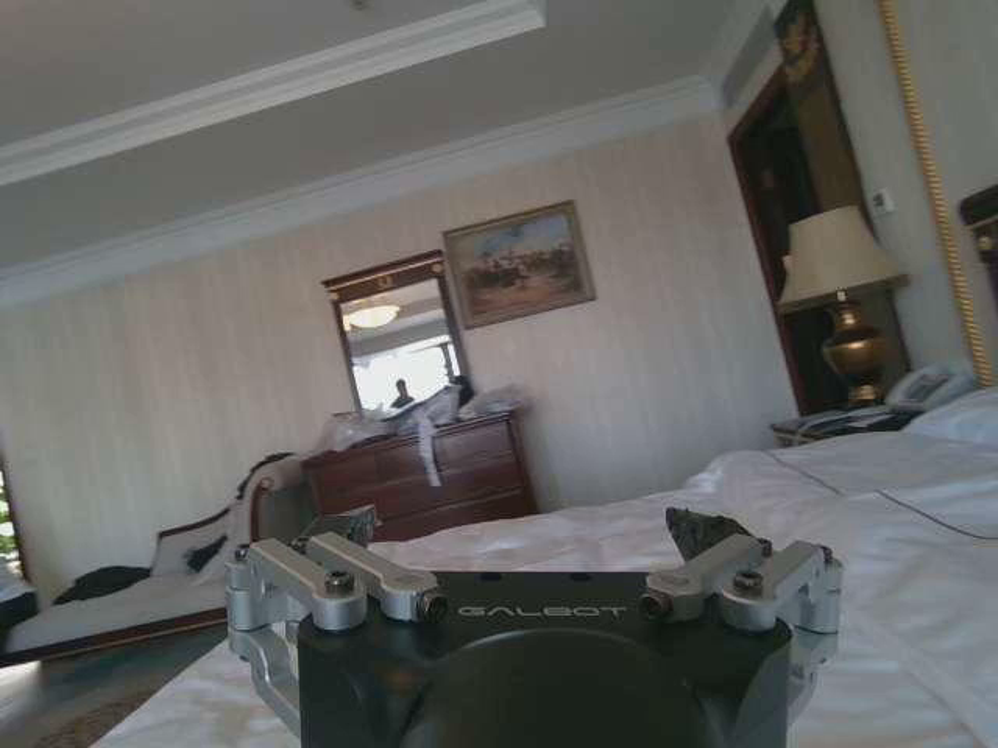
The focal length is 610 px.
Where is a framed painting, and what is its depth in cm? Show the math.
Pixel: (520, 262)
Edges: (450, 282), (583, 250)
Apparent size = √((583 − 450)² + (282 − 250)²) = 137 px
True size ≈ 82.2 cm
Distance from the camera = focal length × true size / apparent size = 610 × 82.2 / 137 = 366.0 cm
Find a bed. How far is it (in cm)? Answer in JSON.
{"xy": [889, 499], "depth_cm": 88.9}
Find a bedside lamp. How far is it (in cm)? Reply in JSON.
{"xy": [845, 296], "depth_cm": 220.2}
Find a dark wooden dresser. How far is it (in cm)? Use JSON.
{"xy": [421, 471], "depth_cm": 321.6}
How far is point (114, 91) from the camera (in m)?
2.613
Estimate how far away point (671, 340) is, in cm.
359.5
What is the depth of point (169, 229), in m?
3.830
